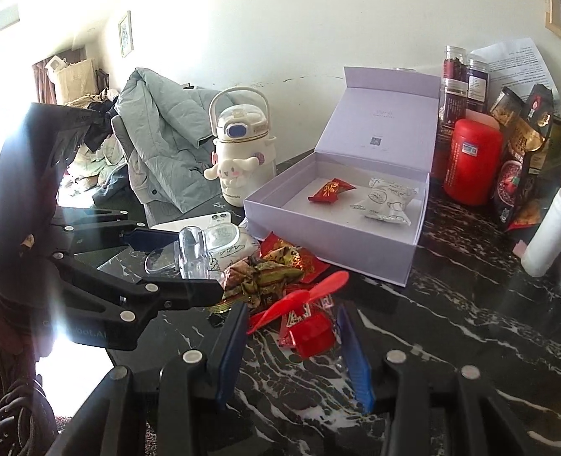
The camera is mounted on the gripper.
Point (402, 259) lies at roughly 0.252 metres from the camera.
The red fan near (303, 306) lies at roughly 0.105 metres from the camera.
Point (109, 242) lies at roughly 0.167 metres from the camera.
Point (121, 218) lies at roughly 0.188 metres from the camera.
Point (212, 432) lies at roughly 0.156 metres from the camera.
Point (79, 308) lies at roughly 0.088 metres from the camera.
